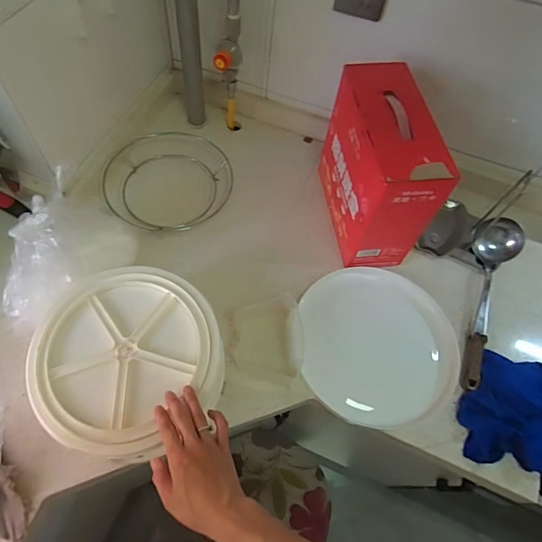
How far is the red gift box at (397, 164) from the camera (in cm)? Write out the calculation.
Edge pixels: (346, 64), (398, 265)
Physical span ≈ 38.1 cm
Span in the image = √((398 - 346)² + (265 - 64)²) = 208 px
Focal length ≈ 410 px
Distance = focal length × physical span / span in the image = 410 × 38.1 / 208 = 75.1 cm
